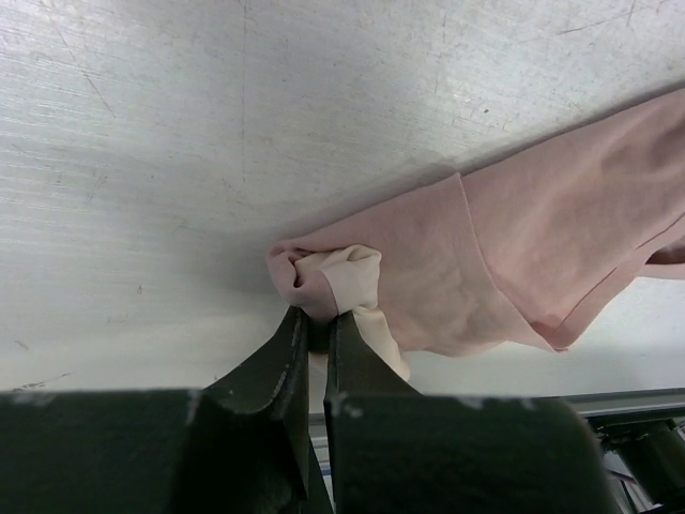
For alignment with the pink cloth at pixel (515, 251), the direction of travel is right.
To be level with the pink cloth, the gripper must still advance 16 mm.
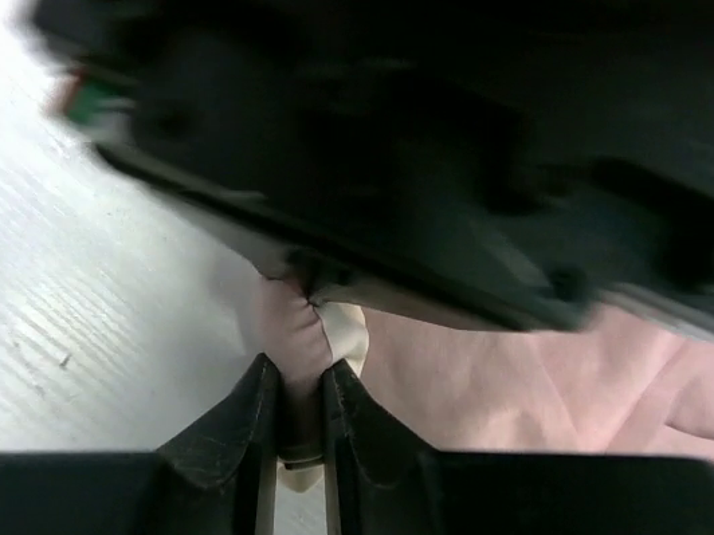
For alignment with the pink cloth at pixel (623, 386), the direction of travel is right.
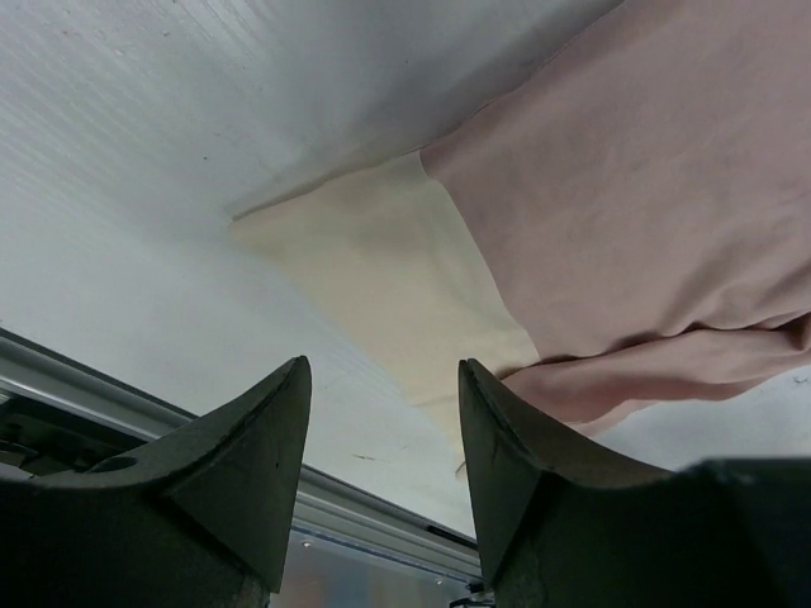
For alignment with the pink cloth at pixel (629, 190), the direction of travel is right.
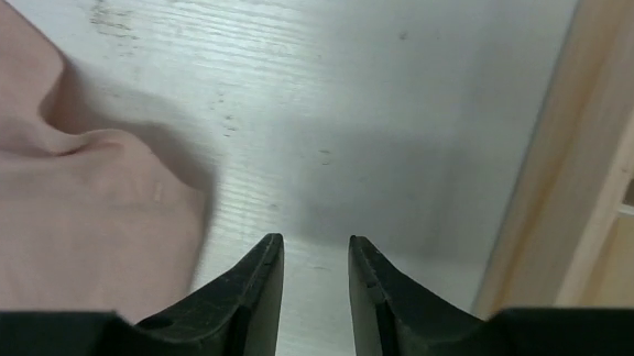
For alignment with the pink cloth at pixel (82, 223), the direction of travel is left.
